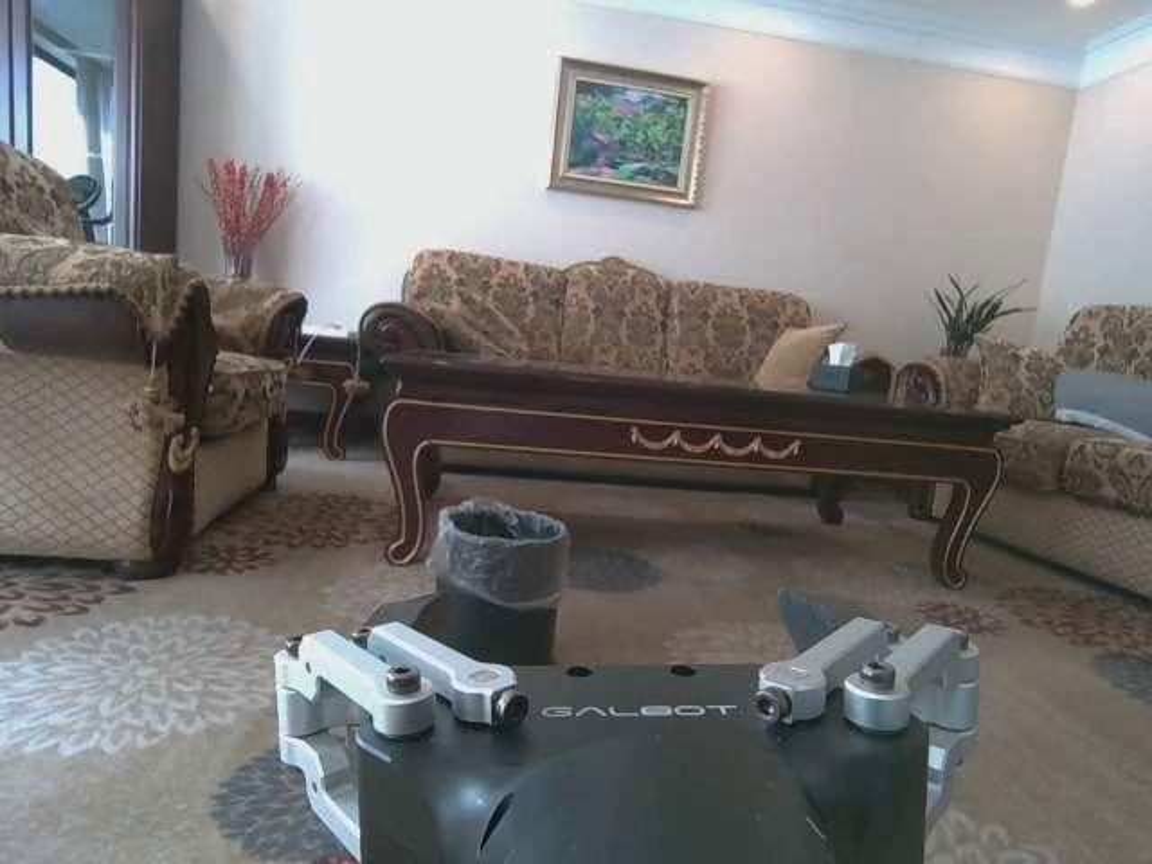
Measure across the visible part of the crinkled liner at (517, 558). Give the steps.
Physical size ≈ 22.4 cm
Edges: (437, 537), (566, 571)
Size in pixels = sqrt((566 - 437)^2 + (571 - 537)^2) = 133 px
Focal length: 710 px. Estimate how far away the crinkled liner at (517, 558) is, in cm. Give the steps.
Distance from the camera = focal length * physical size / size in pixels = 710 * 22.4 / 133 = 119.6 cm
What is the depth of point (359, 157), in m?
3.57
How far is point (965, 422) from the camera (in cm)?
189.2
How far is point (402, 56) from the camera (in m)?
3.53
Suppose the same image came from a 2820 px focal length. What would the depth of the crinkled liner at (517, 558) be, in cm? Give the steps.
Distance from the camera = focal length * physical size / size in pixels = 2820 * 22.4 / 133 = 474.9 cm
